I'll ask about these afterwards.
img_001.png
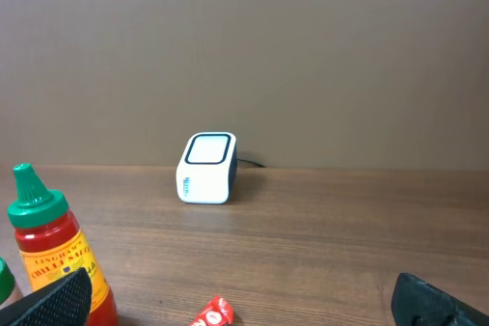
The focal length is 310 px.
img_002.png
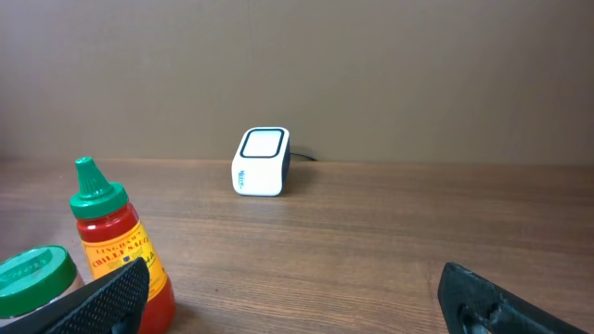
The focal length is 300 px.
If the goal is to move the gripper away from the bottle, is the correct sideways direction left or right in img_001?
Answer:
Right.
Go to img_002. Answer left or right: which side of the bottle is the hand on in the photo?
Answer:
Right.
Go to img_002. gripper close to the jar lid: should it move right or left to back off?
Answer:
Right.
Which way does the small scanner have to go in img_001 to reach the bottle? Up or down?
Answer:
Down.
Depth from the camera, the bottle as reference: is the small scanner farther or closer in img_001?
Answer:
Farther.
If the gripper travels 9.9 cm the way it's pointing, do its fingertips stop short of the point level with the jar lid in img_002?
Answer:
Yep.
